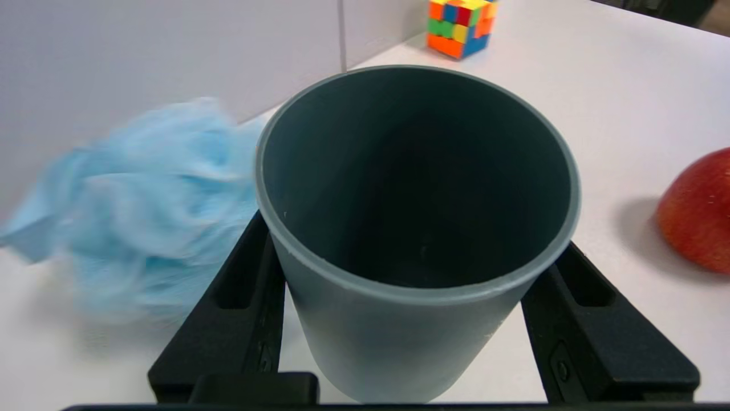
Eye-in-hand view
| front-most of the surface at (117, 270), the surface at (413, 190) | the surface at (413, 190) |
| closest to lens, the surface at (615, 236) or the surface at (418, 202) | the surface at (418, 202) |
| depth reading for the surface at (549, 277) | 9 centimetres |
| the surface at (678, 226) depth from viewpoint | 24 centimetres |
